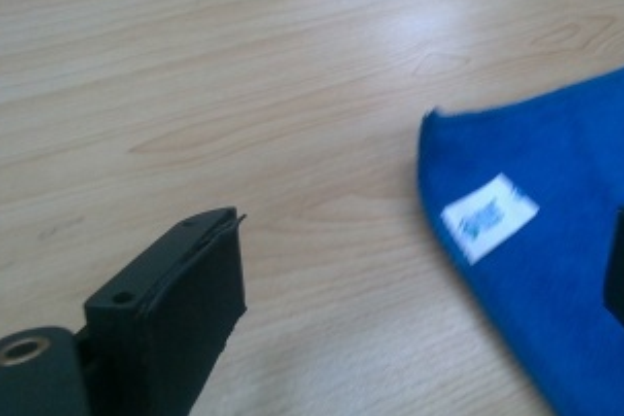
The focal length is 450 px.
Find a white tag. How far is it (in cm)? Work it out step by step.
Location: (491, 213)
Edges: (473, 191), (507, 238)
Size in pixels = sqrt((507 - 473)^2 + (238 - 191)^2) = 58 px
Actual size: about 2.2 cm
Distance from the camera = focal length * actual size / size in pixels = 450 * 2.2 / 58 = 17.1 cm
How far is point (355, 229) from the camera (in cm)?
16.0
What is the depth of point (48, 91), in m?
0.188
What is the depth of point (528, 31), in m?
0.236
